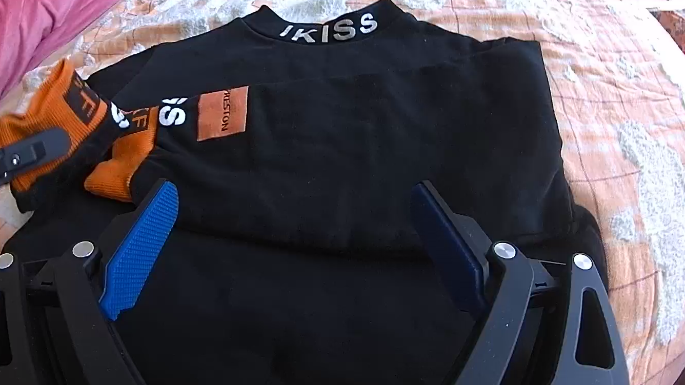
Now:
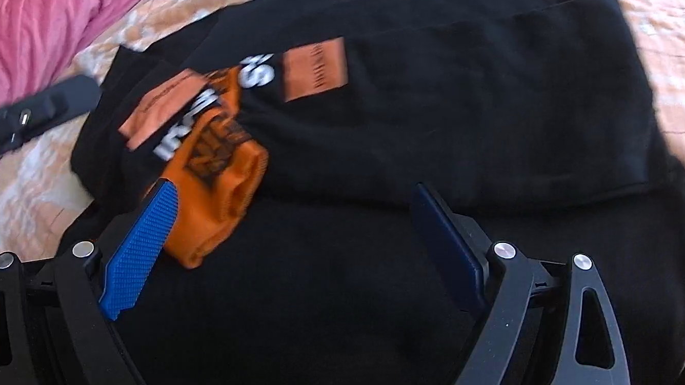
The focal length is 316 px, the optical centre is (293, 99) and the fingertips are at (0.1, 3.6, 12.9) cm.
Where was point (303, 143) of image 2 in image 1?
[202, 182]
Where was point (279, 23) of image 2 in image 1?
[202, 66]
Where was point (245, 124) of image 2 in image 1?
[158, 162]
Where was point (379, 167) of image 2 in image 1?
[266, 210]
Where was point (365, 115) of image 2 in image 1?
[261, 160]
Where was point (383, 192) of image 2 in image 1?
[267, 232]
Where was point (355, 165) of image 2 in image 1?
[243, 206]
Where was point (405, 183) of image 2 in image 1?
[286, 226]
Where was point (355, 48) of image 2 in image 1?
[260, 96]
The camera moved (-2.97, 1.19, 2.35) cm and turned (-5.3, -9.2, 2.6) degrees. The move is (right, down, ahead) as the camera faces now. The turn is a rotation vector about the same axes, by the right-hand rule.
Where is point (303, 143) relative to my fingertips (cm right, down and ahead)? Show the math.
In image 1: (202, 182)
Lens distortion: too large to triangulate
Estimated depth ≈ 17.4 cm
Right of the camera = (x − centre x) × depth ÷ focal length = (303 − 293) × 17.4 ÷ 316 = 0.6 cm
Down from the camera = (y − centre y) × depth ÷ focal length = (143 − 99) × 17.4 ÷ 316 = 2.4 cm
From the fingertips = (right, down, depth) − fingertips = (0.6, 2.4, 17.4) − (0.1, 3.6, 12.9) = (0.5, -1.2, 4.5) cm
Between the fingers? no
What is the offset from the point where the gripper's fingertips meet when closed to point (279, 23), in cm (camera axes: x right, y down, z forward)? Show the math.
In image 1: (202, 66)
Lens distortion: too large to triangulate
Estimated depth ≈ 27.6 cm
Right of the camera ≈ -1.3 cm
Down from the camera ≈ -6.8 cm
From the fingertips = (right, down, depth) − fingertips = (-1.3, -6.8, 27.6) − (0.1, 3.6, 12.9) = (-1.4, -10.4, 14.7) cm
Between the fingers? no
